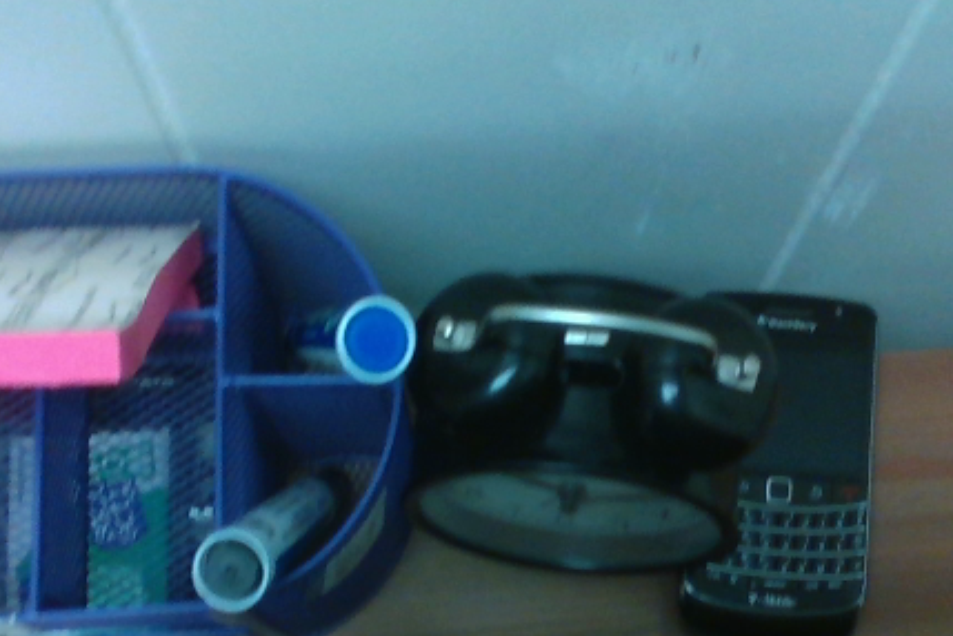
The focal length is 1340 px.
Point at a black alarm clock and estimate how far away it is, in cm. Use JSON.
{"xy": [572, 439], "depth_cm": 32.6}
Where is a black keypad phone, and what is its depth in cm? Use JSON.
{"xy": [785, 477], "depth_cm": 41.2}
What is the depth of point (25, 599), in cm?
39.9
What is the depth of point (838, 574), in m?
0.41
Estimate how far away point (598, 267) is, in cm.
43.3
